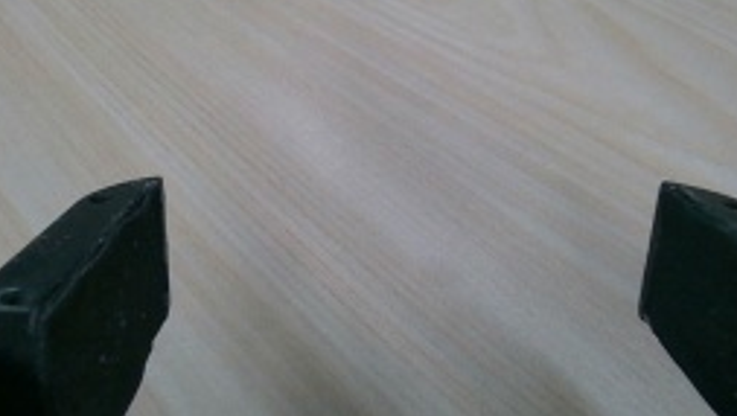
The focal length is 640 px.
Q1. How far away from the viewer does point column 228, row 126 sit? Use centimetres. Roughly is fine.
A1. Roughly 16 cm from the viewpoint.

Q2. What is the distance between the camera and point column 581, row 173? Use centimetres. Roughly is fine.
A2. Depth: 15 cm.

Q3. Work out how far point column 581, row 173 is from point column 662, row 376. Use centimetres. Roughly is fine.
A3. It comes to 5 cm.

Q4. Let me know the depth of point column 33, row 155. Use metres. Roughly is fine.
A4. It's roughly 0.16 m from the lens.

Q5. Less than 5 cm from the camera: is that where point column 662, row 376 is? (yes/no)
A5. no

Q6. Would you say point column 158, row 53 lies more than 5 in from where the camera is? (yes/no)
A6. yes

